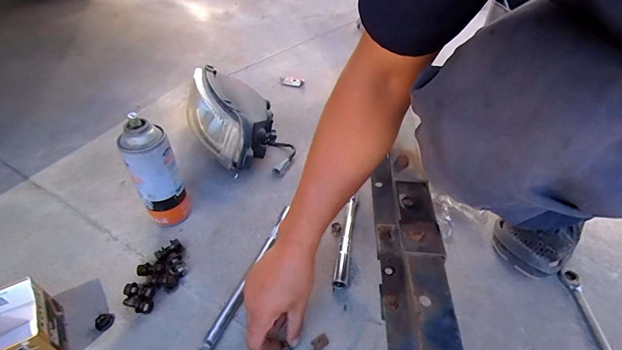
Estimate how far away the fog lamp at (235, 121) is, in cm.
67.4
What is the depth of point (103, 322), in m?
0.433
